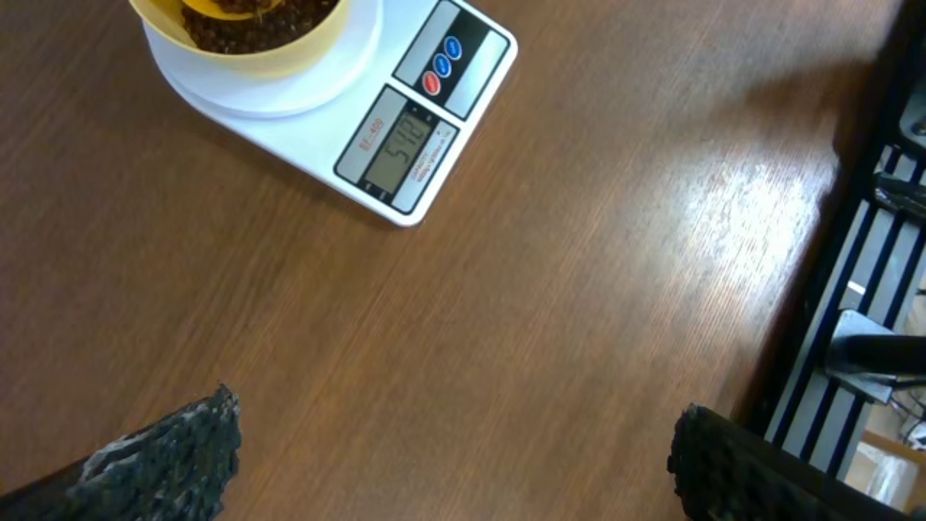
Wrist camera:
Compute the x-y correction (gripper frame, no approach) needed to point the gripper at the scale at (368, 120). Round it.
left by 0.06 meters, up by 0.02 meters

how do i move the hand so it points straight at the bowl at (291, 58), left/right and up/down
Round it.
left by 0.09 meters, up by 0.06 meters

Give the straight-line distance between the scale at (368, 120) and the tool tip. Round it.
0.24 meters

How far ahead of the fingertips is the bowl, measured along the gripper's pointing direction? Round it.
0.21 meters

